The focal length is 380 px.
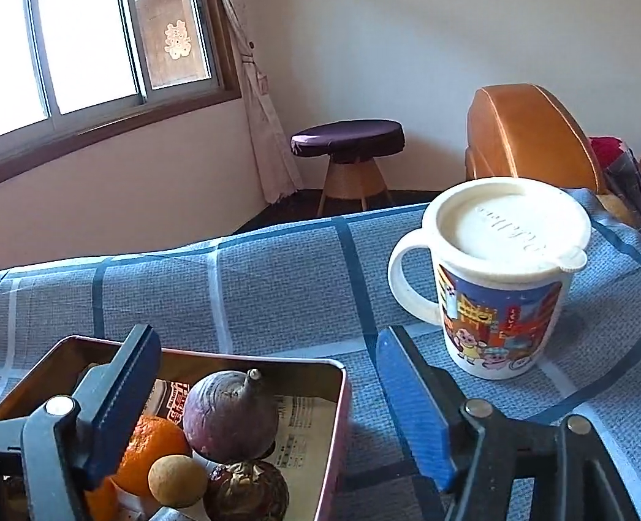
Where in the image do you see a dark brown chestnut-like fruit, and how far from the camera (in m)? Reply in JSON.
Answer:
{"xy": [247, 495], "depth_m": 0.139}

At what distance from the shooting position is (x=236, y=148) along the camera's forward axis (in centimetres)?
210.2

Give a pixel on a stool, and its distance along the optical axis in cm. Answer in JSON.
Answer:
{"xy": [348, 152], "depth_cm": 184.6}

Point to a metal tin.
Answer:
(338, 398)

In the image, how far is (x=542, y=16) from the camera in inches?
61.45

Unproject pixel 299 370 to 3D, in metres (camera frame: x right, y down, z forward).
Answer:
(-0.010, 0.059, 0.196)

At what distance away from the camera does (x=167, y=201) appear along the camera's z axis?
165.0 centimetres

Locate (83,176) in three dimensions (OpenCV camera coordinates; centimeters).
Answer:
(-90.1, -31.5, 121.0)

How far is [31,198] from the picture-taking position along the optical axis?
101.2 centimetres

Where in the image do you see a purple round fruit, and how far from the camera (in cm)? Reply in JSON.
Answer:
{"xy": [230, 415], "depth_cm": 16.5}

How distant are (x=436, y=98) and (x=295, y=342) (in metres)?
2.18

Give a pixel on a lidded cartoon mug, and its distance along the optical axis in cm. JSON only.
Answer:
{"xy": [500, 274], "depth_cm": 16.1}

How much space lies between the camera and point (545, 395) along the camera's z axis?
19.1 centimetres

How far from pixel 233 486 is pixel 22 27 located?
1.63 metres

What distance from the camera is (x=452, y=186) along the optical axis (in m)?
2.29

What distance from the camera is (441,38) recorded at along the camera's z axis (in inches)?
72.82

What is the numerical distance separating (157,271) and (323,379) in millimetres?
169

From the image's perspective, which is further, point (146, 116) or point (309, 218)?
point (309, 218)

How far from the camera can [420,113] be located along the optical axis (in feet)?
6.99

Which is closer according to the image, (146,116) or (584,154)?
(584,154)

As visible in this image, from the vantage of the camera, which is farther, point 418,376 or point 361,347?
point 361,347

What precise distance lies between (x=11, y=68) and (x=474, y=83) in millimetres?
2329
